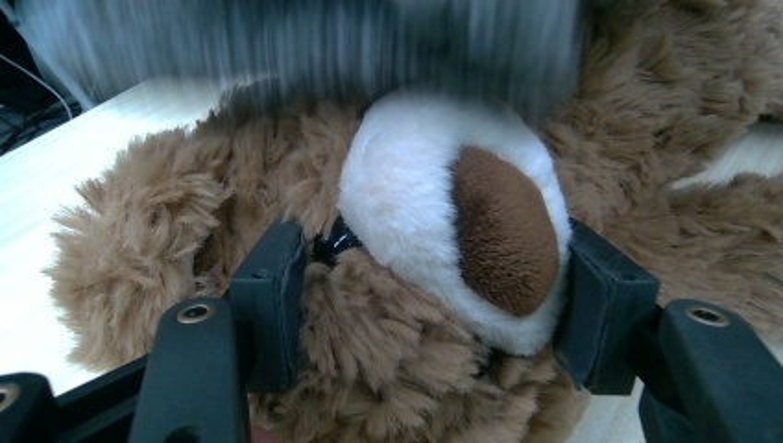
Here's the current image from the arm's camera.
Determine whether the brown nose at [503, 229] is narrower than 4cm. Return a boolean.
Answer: True
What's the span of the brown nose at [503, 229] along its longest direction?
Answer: 3.3cm.
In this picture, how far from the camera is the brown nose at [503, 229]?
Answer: 8.1cm.
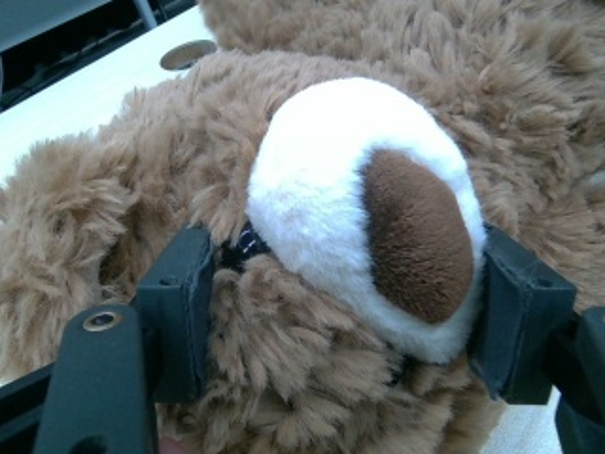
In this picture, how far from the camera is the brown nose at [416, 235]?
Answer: 8.5cm.
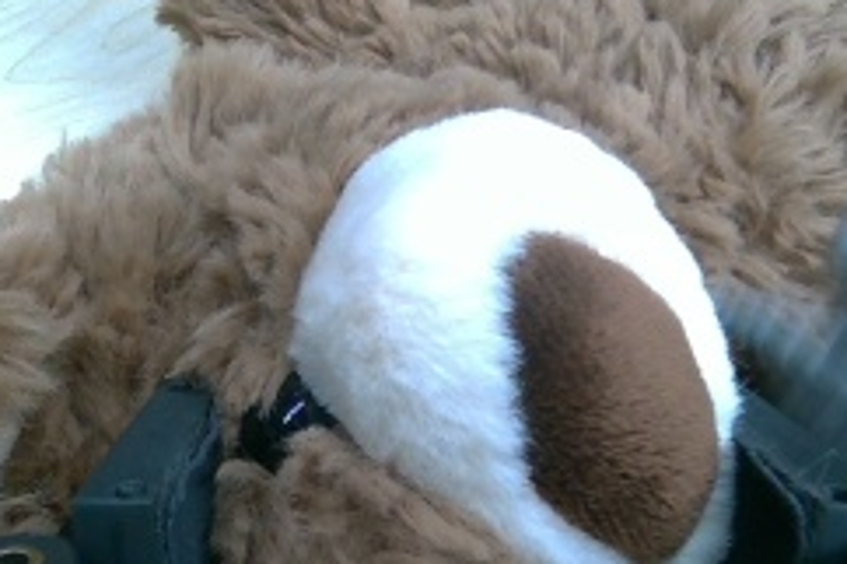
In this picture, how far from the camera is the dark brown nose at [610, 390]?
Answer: 8.1cm.
